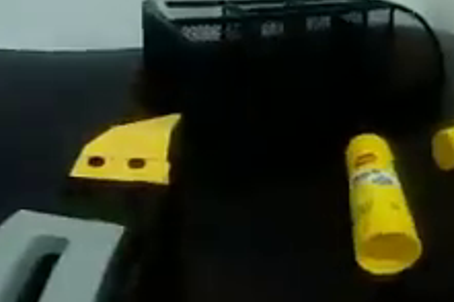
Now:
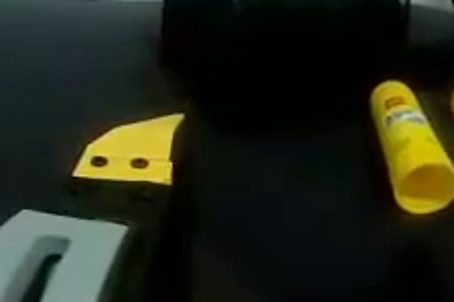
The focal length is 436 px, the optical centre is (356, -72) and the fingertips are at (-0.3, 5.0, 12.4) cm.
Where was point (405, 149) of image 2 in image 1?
[367, 214]
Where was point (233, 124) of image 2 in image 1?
[209, 179]
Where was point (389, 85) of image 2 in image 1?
[363, 138]
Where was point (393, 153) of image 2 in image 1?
[357, 214]
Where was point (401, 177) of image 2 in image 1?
[363, 240]
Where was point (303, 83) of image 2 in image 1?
[286, 131]
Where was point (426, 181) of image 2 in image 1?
[389, 244]
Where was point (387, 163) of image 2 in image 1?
[352, 222]
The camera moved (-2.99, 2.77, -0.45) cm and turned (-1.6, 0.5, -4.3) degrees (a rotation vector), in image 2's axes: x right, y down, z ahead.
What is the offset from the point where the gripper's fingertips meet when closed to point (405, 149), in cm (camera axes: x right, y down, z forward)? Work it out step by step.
In image 1: (367, 214)
Lens distortion: too large to triangulate
Depth by eye ≈ 18.6 cm
Right of the camera ≈ 2.3 cm
Down from the camera ≈ 10.4 cm
Offset = (right, down, depth) - fingertips = (2.3, 10.4, 18.6) - (-0.3, 5.0, 12.4) = (2.6, 5.4, 6.2) cm
Would the fingertips close on that exact spot? no
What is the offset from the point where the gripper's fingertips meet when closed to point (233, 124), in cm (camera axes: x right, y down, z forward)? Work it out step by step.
In image 1: (209, 179)
Lens distortion: too large to triangulate
Depth by eye ≈ 23.6 cm
Right of the camera ≈ -7.4 cm
Down from the camera ≈ 11.8 cm
Offset = (right, down, depth) - fingertips = (-7.4, 11.8, 23.6) - (-0.3, 5.0, 12.4) = (-7.1, 6.8, 11.2) cm
Would the fingertips close on that exact spot? no
